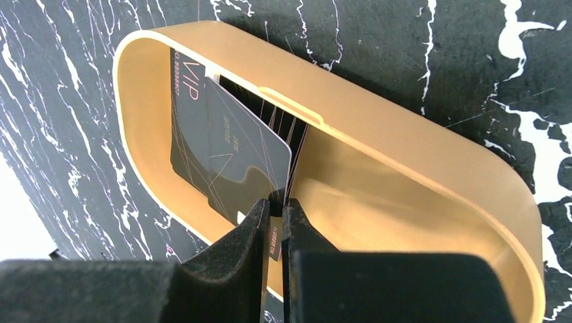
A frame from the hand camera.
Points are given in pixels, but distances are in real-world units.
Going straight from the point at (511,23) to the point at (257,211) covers 10.2 centimetres.
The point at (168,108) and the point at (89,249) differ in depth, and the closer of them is the point at (168,108).
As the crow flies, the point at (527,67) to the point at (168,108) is 15.7 centimetres.
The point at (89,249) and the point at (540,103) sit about 57.2 centimetres from each other.
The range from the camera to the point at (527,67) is 10.1 centimetres.
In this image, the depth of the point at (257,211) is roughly 12.3 centimetres.
